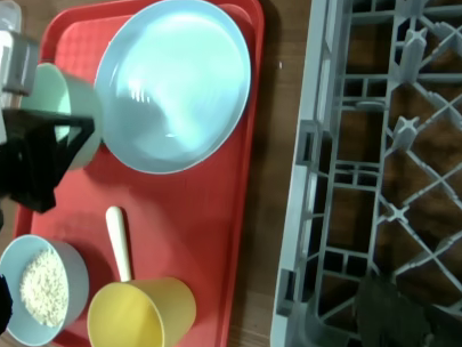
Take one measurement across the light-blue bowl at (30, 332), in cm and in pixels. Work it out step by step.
True size ≈ 11.4 cm
Opposite edges: (36, 236), (53, 337)
Size in pixels = √((53 - 36)² + (337 - 236)²) = 102 px
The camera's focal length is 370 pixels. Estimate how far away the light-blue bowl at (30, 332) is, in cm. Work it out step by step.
Depth = focal length × true size / size in pixels = 370 × 11.4 / 102 = 41.4 cm
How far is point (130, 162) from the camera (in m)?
0.40
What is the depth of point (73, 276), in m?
0.39
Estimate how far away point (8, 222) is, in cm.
50.5
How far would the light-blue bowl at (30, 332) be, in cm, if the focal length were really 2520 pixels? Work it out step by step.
Depth = focal length × true size / size in pixels = 2520 × 11.4 / 102 = 281.6 cm
